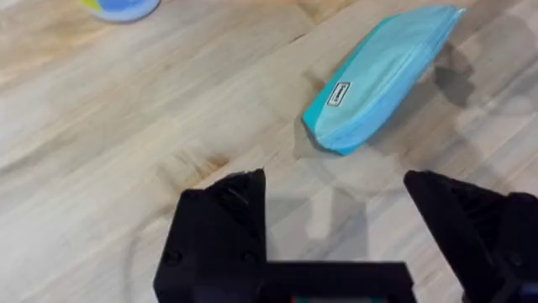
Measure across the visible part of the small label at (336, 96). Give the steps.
True size: about 3.2 cm
Endpoints: (331, 106), (345, 81)
Size in pixels = sqrt((345 - 331)^2 + (106 - 81)^2) = 29 px
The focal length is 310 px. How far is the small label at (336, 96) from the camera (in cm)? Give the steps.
Depth = focal length * true size / size in pixels = 310 * 3.2 / 29 = 34.2 cm
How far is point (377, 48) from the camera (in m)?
0.34
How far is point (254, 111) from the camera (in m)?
0.39
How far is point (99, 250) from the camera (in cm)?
32.9
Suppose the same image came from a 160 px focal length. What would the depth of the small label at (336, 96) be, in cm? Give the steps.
Depth = focal length * true size / size in pixels = 160 * 3.2 / 29 = 17.7 cm
